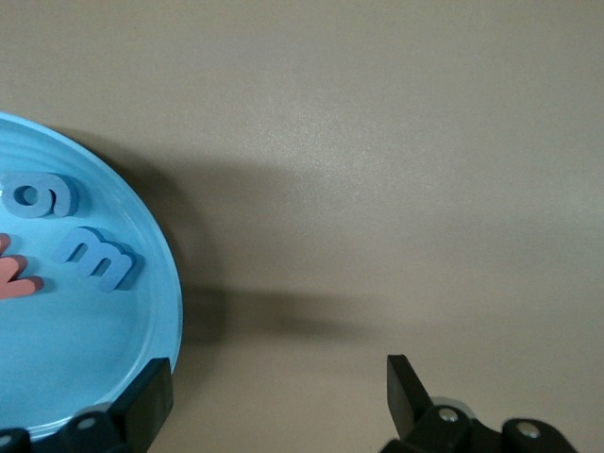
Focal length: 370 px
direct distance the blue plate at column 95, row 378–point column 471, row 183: 25.0 centimetres
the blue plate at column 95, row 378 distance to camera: 20.7 centimetres
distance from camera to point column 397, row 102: 21.2 centimetres
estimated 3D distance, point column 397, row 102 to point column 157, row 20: 13.8 centimetres
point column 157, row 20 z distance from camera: 19.0 centimetres
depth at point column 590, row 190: 23.5 centimetres
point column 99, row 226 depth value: 19.6 centimetres
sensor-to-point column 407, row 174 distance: 21.9 centimetres
